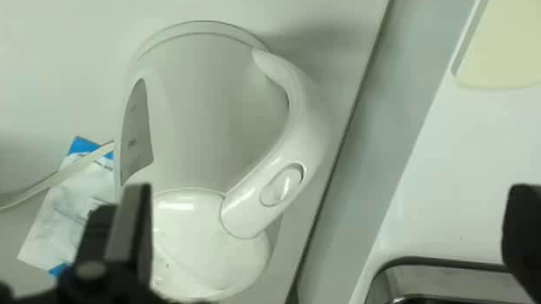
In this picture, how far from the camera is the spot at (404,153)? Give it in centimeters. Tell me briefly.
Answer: Estimated at 55.9 cm.
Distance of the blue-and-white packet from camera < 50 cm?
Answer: No.
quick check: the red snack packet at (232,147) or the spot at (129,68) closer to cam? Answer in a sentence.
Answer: I don't see the red snack packet anywhere in the frame.
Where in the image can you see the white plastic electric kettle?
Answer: (207,128)
